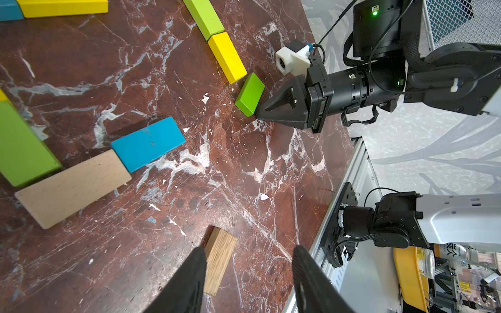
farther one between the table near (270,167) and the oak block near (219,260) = The table
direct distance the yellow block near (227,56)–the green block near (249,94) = 5.7 centimeters
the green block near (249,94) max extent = 6.3 centimeters
